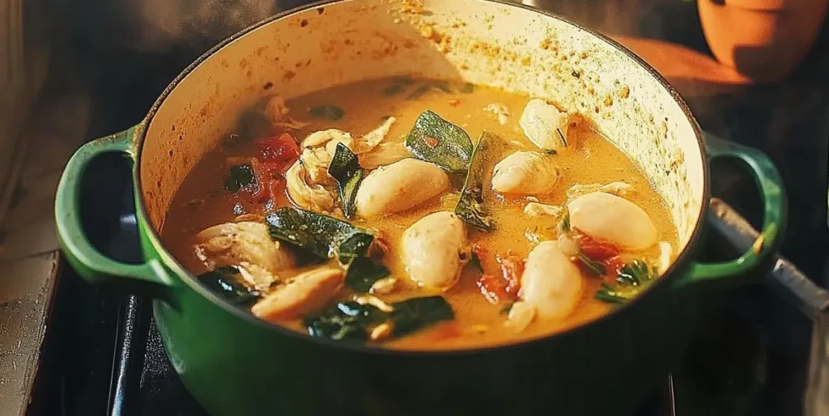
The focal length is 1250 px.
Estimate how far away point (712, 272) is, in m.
0.473
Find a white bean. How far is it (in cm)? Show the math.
Pixel: (400, 187)
Endpoints: (355, 201), (445, 172)
Span in the image = sqrt((445 - 355)^2 + (201 - 172)^2) = 95 px
Physical span: about 4.4 cm
Distance from the camera = focal length * physical span / span in the image = 1250 * 4.4 / 95 = 57.9 cm
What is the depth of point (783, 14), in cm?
65.8
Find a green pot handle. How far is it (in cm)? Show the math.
Pixel: (74, 227)
Endpoints: (81, 146), (112, 282)
Span in the image = sqrt((112 - 81)^2 + (282 - 146)^2) = 139 px
Physical span: about 5.4 cm
Distance from the camera = focal length * physical span / span in the image = 1250 * 5.4 / 139 = 48.6 cm
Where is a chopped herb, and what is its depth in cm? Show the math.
Pixel: (372, 316)
Endpoints: (306, 325), (452, 311)
Span in the image = sqrt((452 - 306)^2 + (325 - 311)^2) = 147 px
Physical span: about 6.1 cm
Distance from the camera = focal length * physical span / span in the image = 1250 * 6.1 / 147 = 51.9 cm
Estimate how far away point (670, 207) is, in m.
0.598
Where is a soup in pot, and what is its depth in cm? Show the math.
Pixel: (418, 214)
Endpoints: (170, 210), (676, 231)
Span in the image = sqrt((676 - 170)^2 + (231 - 210)^2) = 506 px
Physical span: about 23.3 cm
Distance from the camera = focal length * physical span / span in the image = 1250 * 23.3 / 506 = 57.6 cm
